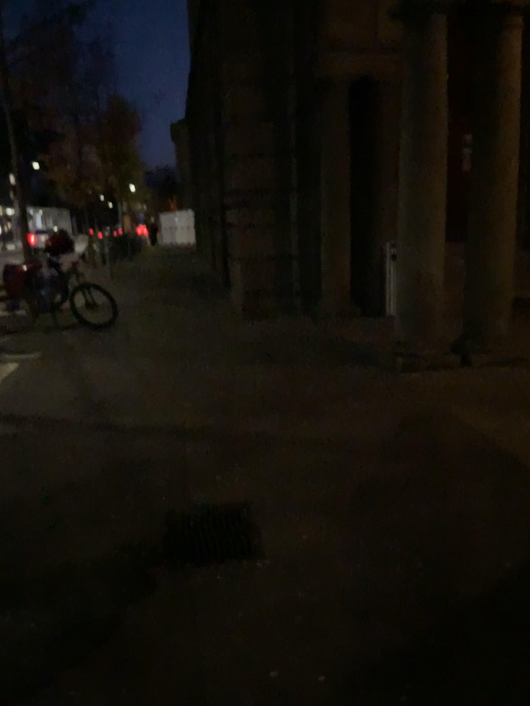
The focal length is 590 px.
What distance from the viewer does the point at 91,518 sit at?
3057mm

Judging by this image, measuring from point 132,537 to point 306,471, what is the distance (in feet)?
3.68

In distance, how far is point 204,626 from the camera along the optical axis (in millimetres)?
2227

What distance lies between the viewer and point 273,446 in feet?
12.8

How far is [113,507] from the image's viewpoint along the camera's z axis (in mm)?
3178

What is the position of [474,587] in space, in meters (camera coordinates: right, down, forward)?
(0.84, 0.97, 2.36)

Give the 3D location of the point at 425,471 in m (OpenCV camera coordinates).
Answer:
(0.93, 0.73, 3.41)

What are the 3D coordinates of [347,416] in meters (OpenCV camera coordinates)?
(0.62, 0.53, 4.38)

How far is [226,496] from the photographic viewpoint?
3.32 meters

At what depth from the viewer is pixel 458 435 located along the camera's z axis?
3877 mm

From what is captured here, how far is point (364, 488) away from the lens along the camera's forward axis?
10.8ft

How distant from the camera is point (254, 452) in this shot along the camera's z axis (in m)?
3.85

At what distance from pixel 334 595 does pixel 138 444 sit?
2021mm

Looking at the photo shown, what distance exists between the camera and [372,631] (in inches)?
84.6

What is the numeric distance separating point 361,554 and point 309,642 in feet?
2.02
